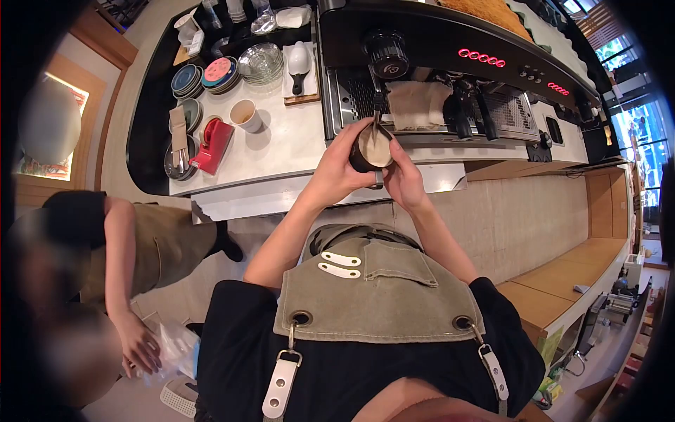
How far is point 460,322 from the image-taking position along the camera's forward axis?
206mm

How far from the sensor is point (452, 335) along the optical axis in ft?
0.62

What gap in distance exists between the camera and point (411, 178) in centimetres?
32.4

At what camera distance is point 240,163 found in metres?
0.57

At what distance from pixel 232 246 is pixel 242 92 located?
1.22 metres

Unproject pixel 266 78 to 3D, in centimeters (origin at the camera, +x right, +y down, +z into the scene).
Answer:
(-25.9, -43.8, 57.2)

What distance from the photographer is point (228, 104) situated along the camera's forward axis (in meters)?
0.58

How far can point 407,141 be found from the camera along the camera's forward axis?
0.58 meters

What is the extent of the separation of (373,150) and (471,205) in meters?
1.53

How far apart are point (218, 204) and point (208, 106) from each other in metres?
0.35

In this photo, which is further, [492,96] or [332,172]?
[492,96]

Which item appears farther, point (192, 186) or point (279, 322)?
point (192, 186)

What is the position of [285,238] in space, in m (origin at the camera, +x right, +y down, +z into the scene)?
(-0.102, 0.043, 0.350)

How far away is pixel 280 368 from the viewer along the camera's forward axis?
0.535 ft

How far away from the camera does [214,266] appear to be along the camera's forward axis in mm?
1378

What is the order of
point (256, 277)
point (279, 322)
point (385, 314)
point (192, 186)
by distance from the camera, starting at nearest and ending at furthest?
point (279, 322)
point (385, 314)
point (256, 277)
point (192, 186)

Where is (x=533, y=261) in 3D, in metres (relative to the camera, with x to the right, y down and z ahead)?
(1.980, 0.513, 1.598)

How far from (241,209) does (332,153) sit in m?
0.47

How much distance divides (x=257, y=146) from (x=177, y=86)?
422mm

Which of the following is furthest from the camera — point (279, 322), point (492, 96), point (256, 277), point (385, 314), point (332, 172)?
point (492, 96)

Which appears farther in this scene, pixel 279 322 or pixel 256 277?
pixel 256 277

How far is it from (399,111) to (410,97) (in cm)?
5.3

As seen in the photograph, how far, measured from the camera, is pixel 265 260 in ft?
1.19
